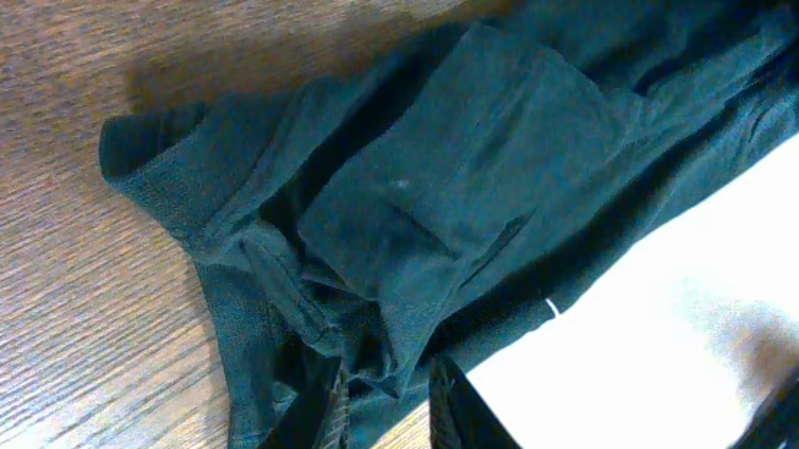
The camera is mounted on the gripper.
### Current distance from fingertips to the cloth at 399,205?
Something like 2.2 in.

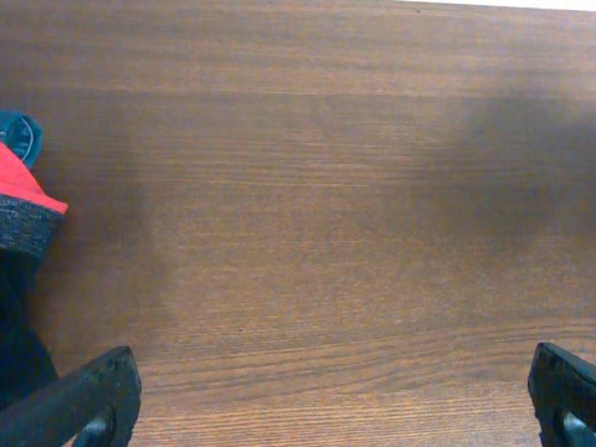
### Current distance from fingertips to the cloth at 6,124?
Something like 13.7 in.

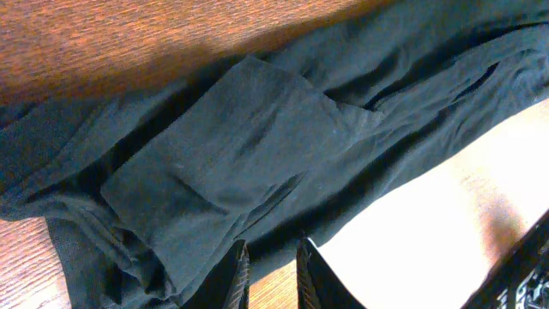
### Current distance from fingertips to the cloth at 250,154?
Something like 3.1 in.

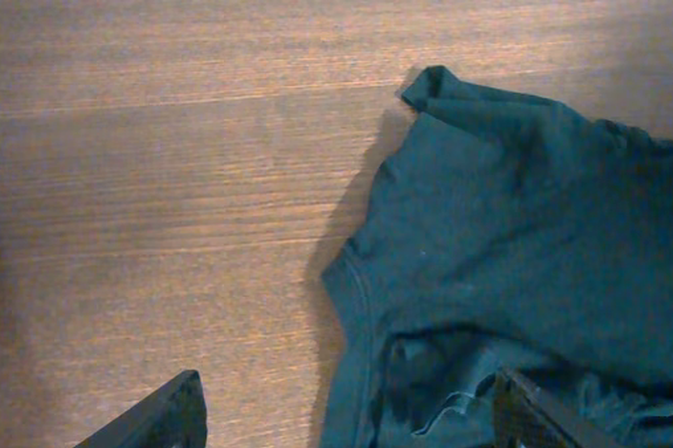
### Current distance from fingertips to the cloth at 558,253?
Something like 8.6 in.

